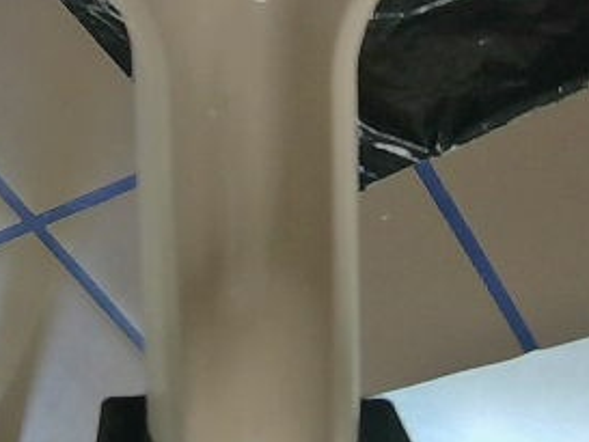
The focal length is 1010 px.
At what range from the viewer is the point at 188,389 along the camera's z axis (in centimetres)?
14.7

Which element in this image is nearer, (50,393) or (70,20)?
(70,20)

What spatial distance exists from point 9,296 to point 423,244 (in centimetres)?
28.1

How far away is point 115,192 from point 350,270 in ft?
1.57

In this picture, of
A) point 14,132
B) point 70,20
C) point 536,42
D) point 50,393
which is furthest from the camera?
point 50,393

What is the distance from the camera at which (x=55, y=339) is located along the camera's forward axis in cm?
70.6

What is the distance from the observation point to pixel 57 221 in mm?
630

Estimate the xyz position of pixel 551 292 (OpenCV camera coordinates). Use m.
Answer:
(0.157, 0.044, 0.646)

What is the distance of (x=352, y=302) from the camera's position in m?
0.15

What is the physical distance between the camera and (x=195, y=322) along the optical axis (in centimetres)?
14.8

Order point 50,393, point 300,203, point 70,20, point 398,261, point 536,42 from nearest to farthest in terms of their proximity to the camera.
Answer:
point 300,203, point 536,42, point 70,20, point 398,261, point 50,393

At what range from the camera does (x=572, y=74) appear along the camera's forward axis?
428 millimetres

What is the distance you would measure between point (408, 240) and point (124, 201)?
176mm

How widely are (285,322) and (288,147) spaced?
0.084 feet

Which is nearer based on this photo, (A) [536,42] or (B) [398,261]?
(A) [536,42]

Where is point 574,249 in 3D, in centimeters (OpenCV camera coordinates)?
(16.5, 1.6, 62.3)

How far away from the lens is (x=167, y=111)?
0.15m

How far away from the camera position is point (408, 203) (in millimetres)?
606

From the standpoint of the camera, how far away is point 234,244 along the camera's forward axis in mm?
148

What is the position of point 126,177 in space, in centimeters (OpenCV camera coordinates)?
(-10.2, -2.6, 60.5)

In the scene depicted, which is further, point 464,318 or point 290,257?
point 464,318
